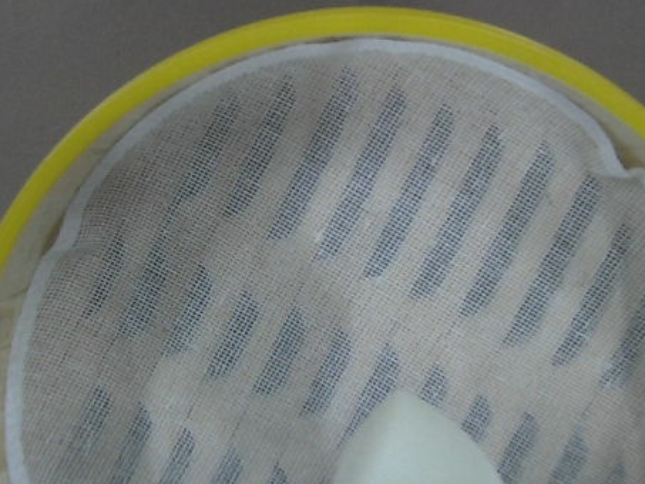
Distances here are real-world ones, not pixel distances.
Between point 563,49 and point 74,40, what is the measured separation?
164 millimetres

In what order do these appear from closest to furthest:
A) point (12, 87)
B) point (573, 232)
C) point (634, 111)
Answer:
1. point (634, 111)
2. point (573, 232)
3. point (12, 87)

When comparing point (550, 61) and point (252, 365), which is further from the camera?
point (252, 365)

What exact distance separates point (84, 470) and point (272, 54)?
14.0 cm

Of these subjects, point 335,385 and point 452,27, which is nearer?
point 452,27

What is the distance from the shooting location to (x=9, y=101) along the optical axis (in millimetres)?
230

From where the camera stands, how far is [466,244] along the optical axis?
204 millimetres

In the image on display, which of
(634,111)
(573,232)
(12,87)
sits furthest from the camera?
(12,87)

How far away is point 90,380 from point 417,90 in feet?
0.44

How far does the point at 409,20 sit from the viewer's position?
0.17 metres

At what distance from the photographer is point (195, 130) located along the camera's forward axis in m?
0.19

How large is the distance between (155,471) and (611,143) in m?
0.17

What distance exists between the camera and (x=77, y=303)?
0.671 ft

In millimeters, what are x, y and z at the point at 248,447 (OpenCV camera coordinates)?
(-24, 66, 217)

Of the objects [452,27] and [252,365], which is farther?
[252,365]

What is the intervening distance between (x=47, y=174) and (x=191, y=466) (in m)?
0.10

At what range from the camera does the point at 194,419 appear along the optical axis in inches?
8.52

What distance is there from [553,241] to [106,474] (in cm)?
15.7

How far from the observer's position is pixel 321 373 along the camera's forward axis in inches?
8.38

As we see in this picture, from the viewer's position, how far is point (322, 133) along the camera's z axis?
7.79 inches

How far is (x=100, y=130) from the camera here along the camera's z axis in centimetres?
17.4

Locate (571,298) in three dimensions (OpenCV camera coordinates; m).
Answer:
(0.077, 0.017, 0.203)

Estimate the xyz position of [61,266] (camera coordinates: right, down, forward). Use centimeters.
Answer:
(-7.8, 0.7, 20.0)
